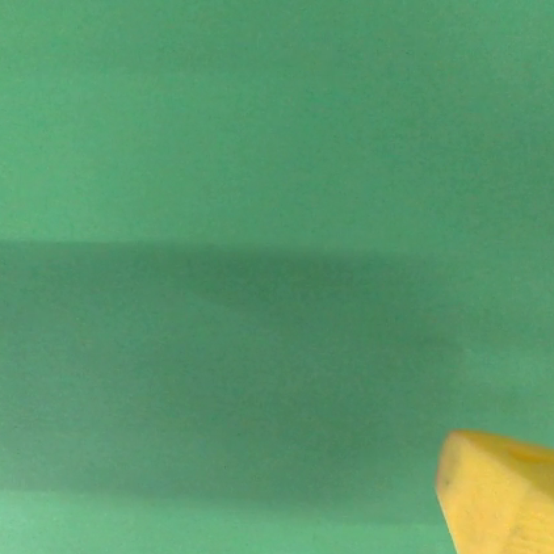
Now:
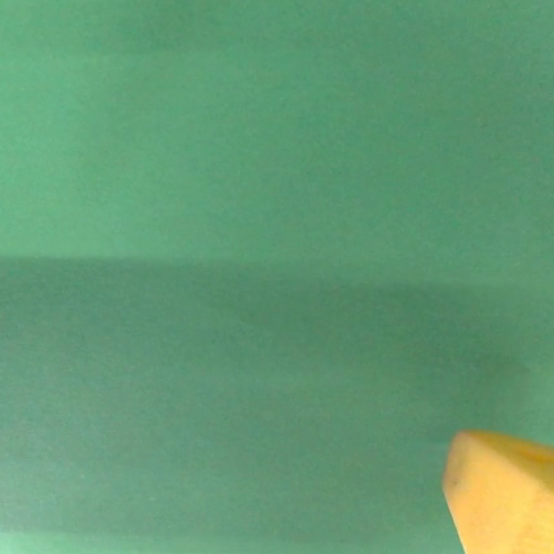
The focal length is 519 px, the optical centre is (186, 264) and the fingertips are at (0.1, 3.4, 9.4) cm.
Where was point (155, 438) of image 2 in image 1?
[152, 410]
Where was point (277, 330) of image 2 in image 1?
[255, 311]
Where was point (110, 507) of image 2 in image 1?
[113, 473]
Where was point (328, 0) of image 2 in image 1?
[306, 30]
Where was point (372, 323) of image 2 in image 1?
[334, 306]
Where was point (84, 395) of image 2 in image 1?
[90, 371]
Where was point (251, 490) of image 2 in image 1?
[235, 458]
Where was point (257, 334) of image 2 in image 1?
[239, 315]
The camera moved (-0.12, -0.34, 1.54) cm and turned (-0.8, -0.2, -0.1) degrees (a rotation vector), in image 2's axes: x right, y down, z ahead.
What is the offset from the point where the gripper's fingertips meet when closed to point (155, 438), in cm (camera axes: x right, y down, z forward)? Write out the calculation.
Same point in image 1: (152, 410)
Lens distortion: small
With the camera's turn undone = (152, 410) rotated by (0.8, 0.2, 0.1) degrees = (154, 402)
Disparity in y = 402 - 438 = -36 px
Pixels from centre = 402 - 264 = 138 px
Depth = (focal length × move down - pixels from centre × move ahead) / disparity = (519 × (-0.34) - 138 × 1.54) / (-36) = (-176.46 - 212.52) / (-36) = -388.98 / (-36) = 10.8 cm
Right of the camera = (x - centre x) × depth / focal length = (155 - 186) × 10.8 / 519 = -0.6 cm
Down from the camera = (y - centre y) × depth / focal length = (438 - 264) × 10.8 / 519 = 3.6 cm
From the fingertips = (right, down, depth) - fingertips = (-0.6, 3.6, 10.8) - (0.1, 3.4, 9.4) = (-0.7, 0.2, 1.4) cm
Between the fingers? maybe
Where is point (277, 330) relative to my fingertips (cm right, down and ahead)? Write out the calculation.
Same point in image 1: (255, 311)
Lens distortion: small
With the camera's turn undone = (255, 311) rotated by (0.8, 0.2, 0.1) degrees = (257, 304)
Disparity in y = 304 - 330 = -26 px
Pixels from centre = 304 - 264 = 40 px
Depth = (focal length × move down - pixels from centre × move ahead) / disparity = (519 × (-0.34) - 40 × 1.54) / (-26) = (-176.46 - 61.6) / (-26) = -238.06 / (-26) = 9.2 cm
Right of the camera = (x - centre x) × depth / focal length = (277 - 186) × 9.2 / 519 = 1.6 cm
Down from the camera = (y - centre y) × depth / focal length = (330 - 264) × 9.2 / 519 = 1.2 cm
From the fingertips = (right, down, depth) - fingertips = (1.6, 1.2, 9.2) - (0.1, 3.4, 9.4) = (1.5, -2.2, -0.2) cm
Between the fingers? no
